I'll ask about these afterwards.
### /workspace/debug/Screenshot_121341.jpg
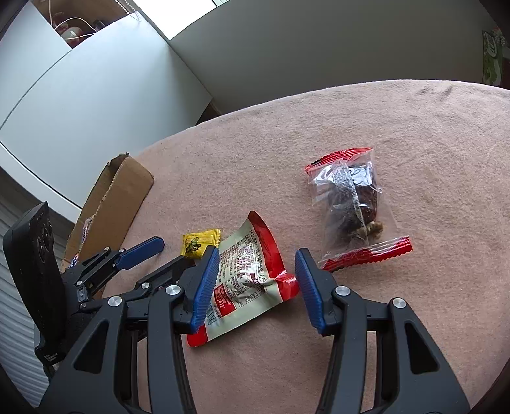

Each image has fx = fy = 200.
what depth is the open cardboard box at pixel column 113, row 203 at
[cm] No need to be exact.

24 cm

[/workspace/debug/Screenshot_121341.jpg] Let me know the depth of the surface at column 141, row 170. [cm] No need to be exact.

27 cm

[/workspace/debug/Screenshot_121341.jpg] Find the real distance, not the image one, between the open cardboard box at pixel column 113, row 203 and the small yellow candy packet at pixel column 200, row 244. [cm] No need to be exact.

18 cm

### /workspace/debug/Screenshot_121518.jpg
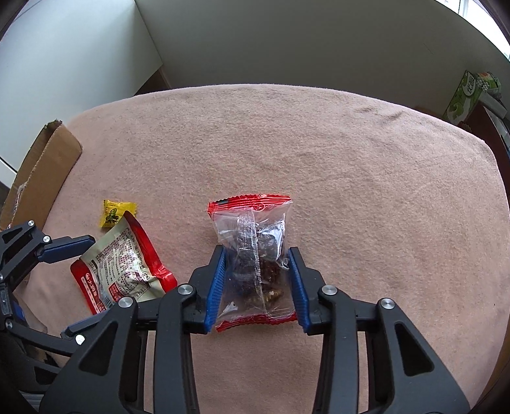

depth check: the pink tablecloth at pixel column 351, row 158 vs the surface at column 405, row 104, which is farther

The surface at column 405, row 104

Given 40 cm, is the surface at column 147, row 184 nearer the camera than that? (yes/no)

Yes

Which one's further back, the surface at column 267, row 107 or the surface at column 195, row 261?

The surface at column 267, row 107

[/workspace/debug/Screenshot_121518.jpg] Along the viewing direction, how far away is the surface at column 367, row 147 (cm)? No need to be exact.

15 cm

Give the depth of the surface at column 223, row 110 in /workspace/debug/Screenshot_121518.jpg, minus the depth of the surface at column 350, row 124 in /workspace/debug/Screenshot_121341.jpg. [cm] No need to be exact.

3 cm

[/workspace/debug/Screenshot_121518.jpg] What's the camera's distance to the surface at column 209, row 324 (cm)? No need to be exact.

6 cm

